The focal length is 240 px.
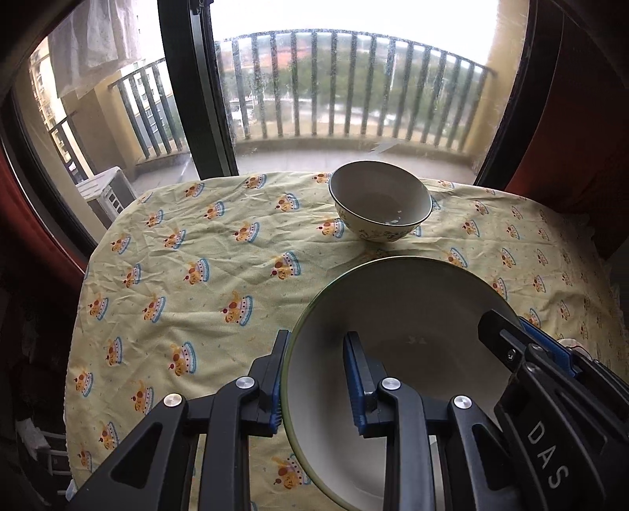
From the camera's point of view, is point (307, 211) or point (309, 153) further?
point (309, 153)

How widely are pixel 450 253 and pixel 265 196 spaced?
294mm

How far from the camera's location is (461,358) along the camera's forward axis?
0.118 meters

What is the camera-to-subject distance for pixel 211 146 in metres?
0.460

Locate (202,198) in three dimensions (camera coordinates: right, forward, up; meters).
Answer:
(-0.194, 0.364, 0.129)

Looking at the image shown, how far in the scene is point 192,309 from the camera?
0.852ft

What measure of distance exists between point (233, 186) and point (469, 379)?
0.412 metres

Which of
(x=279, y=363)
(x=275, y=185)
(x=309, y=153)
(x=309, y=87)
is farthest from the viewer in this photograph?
(x=309, y=153)

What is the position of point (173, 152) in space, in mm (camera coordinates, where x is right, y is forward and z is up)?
(-1327, 1740, 1135)

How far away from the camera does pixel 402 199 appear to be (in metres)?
0.301

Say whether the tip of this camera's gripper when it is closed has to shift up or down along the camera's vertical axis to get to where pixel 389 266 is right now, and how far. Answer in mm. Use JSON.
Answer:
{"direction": "up", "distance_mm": 39}

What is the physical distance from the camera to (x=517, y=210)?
1.241ft

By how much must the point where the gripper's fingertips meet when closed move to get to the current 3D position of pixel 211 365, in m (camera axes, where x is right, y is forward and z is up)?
(-0.111, 0.096, -0.061)

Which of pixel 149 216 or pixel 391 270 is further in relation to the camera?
pixel 149 216

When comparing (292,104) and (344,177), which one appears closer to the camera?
(344,177)

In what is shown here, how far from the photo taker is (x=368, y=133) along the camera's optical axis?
0.507 meters

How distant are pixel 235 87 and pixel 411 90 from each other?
396 millimetres

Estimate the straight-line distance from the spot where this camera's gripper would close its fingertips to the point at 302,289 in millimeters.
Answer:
148

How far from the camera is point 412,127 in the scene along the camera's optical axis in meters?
0.483

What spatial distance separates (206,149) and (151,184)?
1694 millimetres

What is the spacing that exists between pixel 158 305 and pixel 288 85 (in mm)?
497

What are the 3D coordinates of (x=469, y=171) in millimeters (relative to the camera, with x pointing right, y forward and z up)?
(455, 569, 308)

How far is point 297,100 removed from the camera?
44.0 centimetres

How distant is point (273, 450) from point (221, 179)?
0.421 metres

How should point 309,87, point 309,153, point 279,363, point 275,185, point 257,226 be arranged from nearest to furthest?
point 279,363 → point 257,226 → point 275,185 → point 309,87 → point 309,153

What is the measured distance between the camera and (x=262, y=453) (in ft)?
0.594

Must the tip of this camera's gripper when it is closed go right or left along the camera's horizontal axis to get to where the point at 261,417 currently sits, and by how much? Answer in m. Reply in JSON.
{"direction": "left", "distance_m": 0.017}
